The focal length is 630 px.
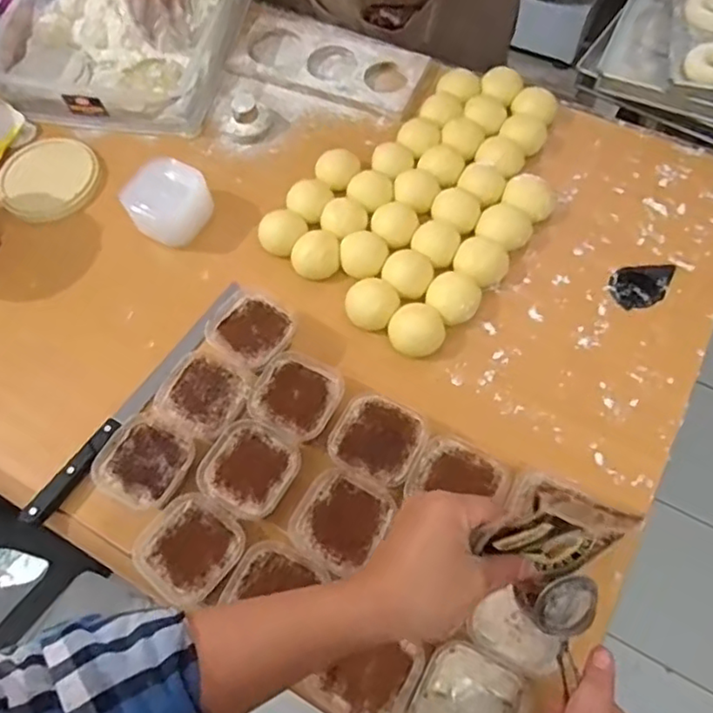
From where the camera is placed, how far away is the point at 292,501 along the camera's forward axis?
1.799 feet

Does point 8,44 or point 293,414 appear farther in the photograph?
point 8,44

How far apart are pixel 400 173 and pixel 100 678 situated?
1.957 feet

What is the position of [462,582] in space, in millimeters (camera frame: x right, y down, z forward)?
(60, 128, 359)

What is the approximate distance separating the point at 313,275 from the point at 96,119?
38.9cm

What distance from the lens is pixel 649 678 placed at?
3.930 ft

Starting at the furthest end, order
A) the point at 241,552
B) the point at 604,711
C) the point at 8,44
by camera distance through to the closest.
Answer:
the point at 8,44, the point at 241,552, the point at 604,711

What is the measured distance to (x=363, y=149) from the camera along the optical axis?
0.76 meters

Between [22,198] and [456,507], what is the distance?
0.66 meters

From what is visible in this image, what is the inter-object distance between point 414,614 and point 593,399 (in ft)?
1.15

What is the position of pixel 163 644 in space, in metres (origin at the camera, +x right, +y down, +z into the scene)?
(-0.097, 0.145, 0.318)

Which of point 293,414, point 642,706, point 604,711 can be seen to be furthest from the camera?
point 642,706

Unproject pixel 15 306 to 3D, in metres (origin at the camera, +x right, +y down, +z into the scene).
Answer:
(-0.382, -0.057, 0.697)

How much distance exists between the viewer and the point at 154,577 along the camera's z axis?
0.53 meters

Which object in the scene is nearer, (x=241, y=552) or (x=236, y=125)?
(x=241, y=552)

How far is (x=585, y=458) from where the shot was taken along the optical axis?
0.59 m

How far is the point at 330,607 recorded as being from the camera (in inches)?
13.61

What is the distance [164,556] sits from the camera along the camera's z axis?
0.53 meters

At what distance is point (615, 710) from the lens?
386mm

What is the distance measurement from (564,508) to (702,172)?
568 millimetres

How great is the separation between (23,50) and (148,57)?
183mm

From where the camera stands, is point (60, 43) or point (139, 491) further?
point (60, 43)

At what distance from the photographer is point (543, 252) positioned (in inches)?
27.48
